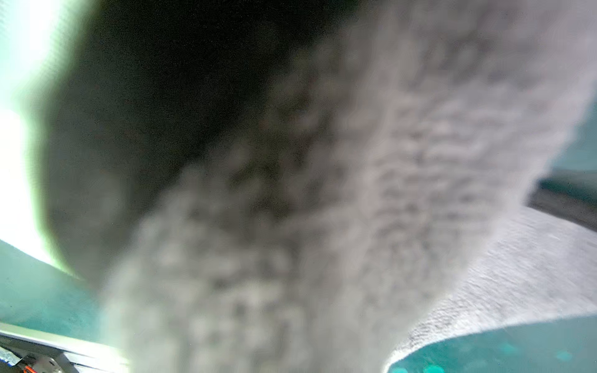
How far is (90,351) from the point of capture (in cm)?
28.5

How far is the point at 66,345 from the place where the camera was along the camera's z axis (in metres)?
0.292

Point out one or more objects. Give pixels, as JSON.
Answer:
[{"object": "cloth", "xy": [322, 193]}]

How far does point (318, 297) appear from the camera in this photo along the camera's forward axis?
57 mm

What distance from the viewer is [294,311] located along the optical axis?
0.054m

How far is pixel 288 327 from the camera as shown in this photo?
5.4 cm
